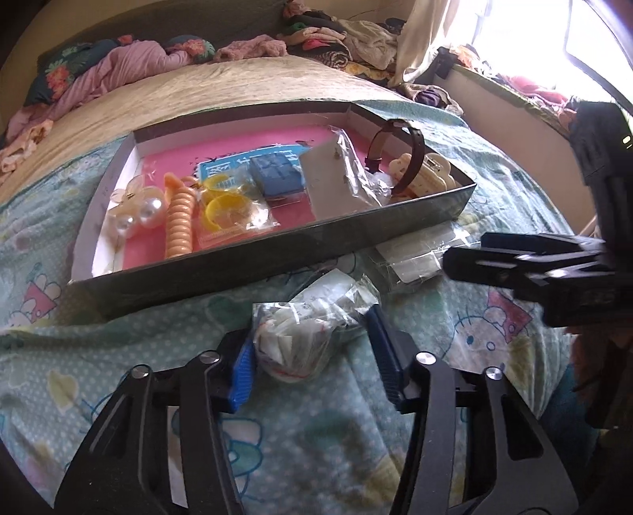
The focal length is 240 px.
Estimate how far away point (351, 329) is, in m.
0.108
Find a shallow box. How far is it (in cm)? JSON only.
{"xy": [124, 281], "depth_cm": 8.7}
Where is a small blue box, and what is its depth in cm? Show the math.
Pixel: (273, 174)
Edges: (253, 179), (298, 170)
Span in pixels = sqrt((298 - 253)^2 + (179 - 170)^2) = 46 px
Real span ≈ 3.4 cm
Distance = focal length * real span / span in pixels = 240 * 3.4 / 46 = 17.7 cm
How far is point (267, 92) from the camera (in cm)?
45.3
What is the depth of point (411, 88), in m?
1.239
